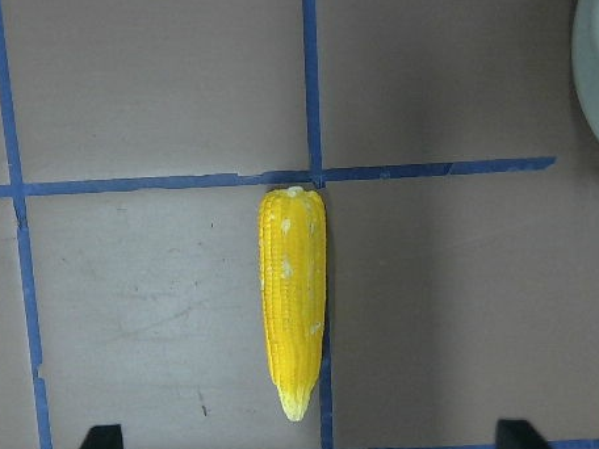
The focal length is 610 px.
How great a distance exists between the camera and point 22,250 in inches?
18.85

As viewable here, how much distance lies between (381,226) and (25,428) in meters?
0.34

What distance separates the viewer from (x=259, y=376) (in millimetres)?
506

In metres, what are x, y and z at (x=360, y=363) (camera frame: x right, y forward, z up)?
(0.050, 0.507, -0.114)

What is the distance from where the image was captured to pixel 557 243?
0.49 metres

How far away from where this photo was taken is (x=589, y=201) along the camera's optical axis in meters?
0.49

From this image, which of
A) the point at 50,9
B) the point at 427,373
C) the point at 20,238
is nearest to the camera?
the point at 50,9

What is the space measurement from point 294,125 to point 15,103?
0.717ft

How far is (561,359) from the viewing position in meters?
0.51

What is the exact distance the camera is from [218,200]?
47.8cm

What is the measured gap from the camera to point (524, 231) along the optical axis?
1.614 ft

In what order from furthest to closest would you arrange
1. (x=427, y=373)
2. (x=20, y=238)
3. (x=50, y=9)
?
(x=427, y=373) → (x=20, y=238) → (x=50, y=9)

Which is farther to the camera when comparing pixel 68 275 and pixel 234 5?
pixel 68 275

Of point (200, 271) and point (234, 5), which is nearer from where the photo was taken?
point (234, 5)

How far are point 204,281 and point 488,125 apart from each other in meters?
0.25

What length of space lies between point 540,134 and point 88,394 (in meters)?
0.42

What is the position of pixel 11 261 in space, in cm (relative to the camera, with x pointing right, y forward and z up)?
(-23.4, 48.0, -3.1)

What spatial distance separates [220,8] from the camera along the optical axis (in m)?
0.45

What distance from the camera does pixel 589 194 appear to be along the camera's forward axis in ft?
1.60

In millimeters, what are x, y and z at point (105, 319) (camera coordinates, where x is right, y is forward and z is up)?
(-159, 492, -79)

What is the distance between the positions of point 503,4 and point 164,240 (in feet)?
1.03

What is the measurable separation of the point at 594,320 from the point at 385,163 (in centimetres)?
21.4

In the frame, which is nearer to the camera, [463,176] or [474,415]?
[463,176]
